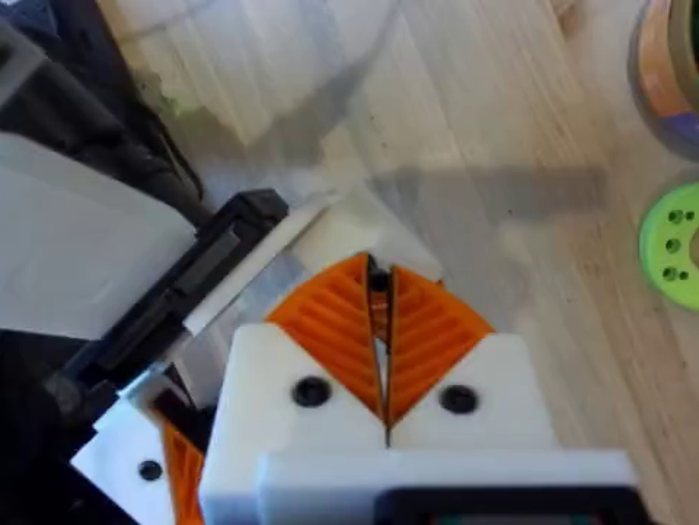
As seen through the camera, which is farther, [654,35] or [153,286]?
[654,35]

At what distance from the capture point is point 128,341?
207 millimetres

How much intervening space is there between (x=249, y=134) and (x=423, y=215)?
0.453ft

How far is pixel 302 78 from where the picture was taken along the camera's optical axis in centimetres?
37.6

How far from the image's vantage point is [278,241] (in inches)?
7.98

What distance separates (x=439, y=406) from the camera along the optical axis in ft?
0.449

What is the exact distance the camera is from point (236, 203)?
0.203 meters

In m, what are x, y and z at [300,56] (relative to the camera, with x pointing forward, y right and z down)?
(0.374, -0.034, -0.145)

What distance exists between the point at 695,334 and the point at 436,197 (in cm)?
20.9

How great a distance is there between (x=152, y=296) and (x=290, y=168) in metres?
0.204

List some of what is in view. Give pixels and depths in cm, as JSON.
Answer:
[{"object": "cream holder", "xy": [318, 223], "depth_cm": 20.7}]

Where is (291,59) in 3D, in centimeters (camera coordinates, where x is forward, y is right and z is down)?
(37.5, -4.0, -14.3)

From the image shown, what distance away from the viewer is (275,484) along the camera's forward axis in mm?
108

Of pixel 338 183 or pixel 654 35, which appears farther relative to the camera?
pixel 338 183

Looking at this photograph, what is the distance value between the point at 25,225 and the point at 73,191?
0.015 m

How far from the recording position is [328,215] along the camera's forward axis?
20.6 centimetres

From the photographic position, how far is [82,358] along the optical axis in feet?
0.697

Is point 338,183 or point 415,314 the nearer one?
point 415,314
